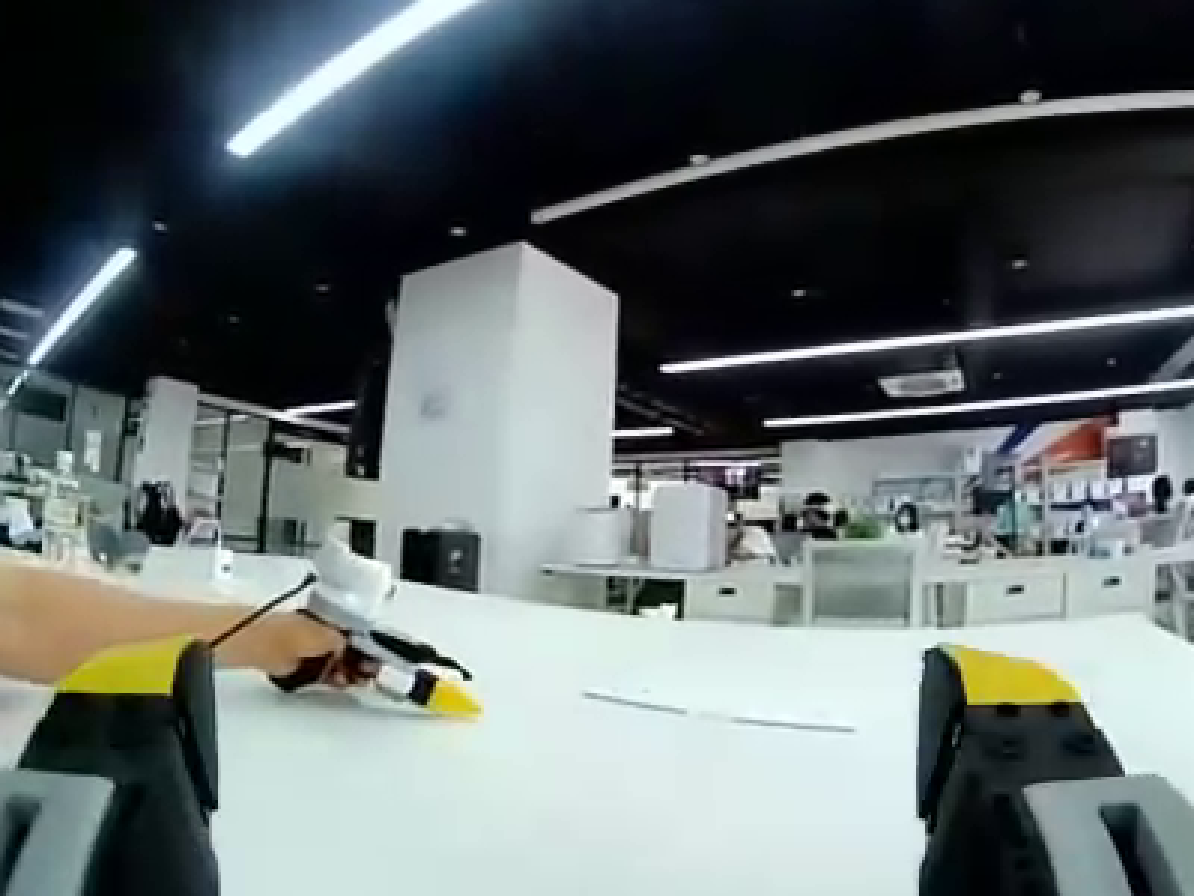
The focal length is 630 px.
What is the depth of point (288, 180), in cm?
324.8
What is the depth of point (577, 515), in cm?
317.7
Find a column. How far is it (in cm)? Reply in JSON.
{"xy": [502, 398], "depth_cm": 345.3}
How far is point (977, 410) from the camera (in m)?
5.310
